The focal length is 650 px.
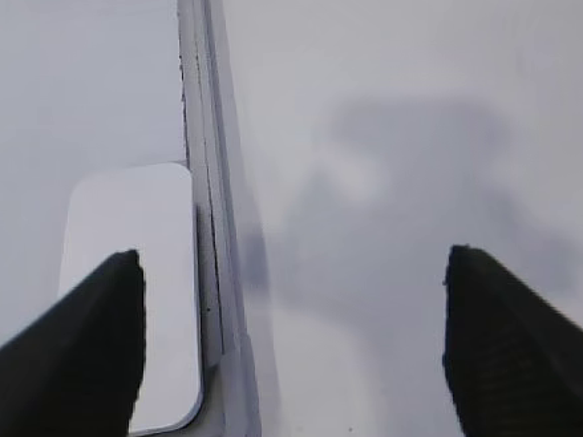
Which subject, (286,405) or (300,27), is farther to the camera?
(300,27)

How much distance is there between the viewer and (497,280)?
0.10 m

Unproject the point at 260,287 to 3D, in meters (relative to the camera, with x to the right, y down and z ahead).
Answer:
(-0.015, 0.034, 0.328)

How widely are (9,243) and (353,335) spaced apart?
0.598ft

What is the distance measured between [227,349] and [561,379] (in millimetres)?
233

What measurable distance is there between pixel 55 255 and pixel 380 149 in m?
0.18

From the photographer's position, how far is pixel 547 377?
0.08 m

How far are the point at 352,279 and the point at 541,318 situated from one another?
0.24 m

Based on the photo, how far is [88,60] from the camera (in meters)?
0.41

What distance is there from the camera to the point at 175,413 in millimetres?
287

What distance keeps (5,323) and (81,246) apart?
4.9cm

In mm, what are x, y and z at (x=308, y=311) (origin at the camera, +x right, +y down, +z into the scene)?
(8, 45, 320)

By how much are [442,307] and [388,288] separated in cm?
2.7

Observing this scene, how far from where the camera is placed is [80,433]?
0.09 meters

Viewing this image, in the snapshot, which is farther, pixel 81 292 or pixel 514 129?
pixel 514 129

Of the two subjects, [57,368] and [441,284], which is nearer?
[57,368]

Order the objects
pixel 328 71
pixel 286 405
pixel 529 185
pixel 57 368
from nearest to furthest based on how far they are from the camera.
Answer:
pixel 57 368 < pixel 286 405 < pixel 529 185 < pixel 328 71

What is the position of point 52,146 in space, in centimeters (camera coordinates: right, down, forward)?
(-13.7, -4.1, 37.5)

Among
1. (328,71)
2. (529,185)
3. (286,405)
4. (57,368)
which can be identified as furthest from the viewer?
(328,71)

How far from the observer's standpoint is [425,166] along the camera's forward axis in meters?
0.36

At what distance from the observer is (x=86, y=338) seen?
93mm

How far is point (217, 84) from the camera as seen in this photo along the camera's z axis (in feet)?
1.32

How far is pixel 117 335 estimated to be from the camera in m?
0.11
